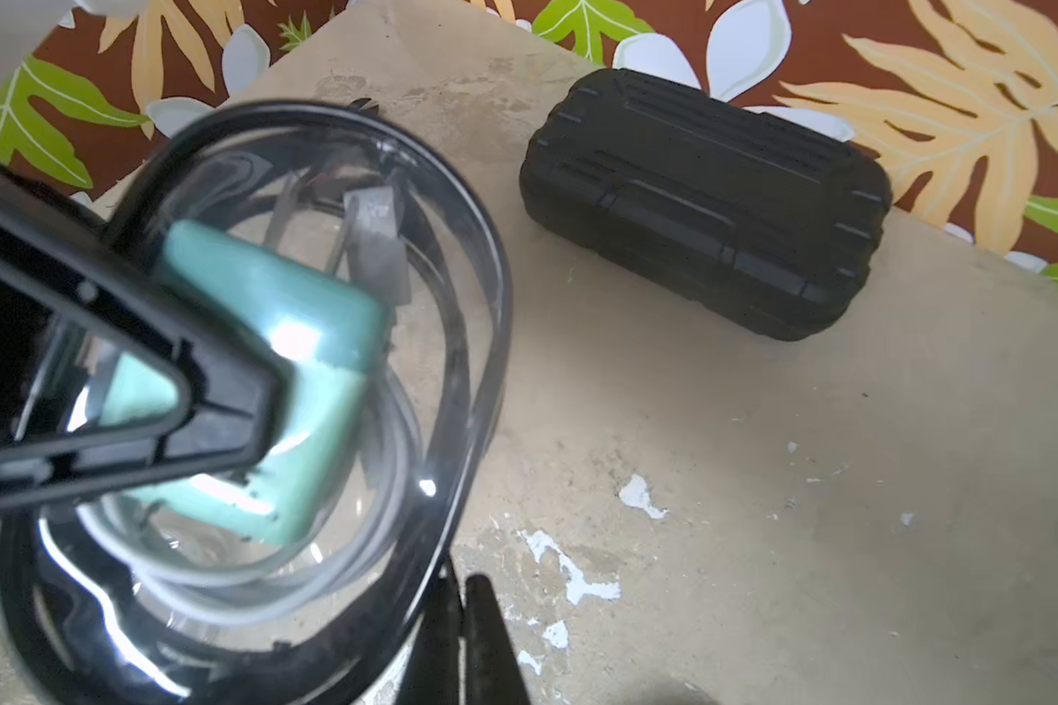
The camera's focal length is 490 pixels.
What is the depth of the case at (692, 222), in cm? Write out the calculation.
Physical size ≈ 14.1 cm
Edge pixels: (668, 288), (737, 107)
Size in pixels = √((737 - 668)² + (288 - 107)²) = 194 px
Distance = focal length · physical size / size in pixels = 490 · 14.1 / 194 = 35.6 cm
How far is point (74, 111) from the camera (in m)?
0.494
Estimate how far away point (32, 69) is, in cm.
45.3
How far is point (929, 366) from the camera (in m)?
0.349
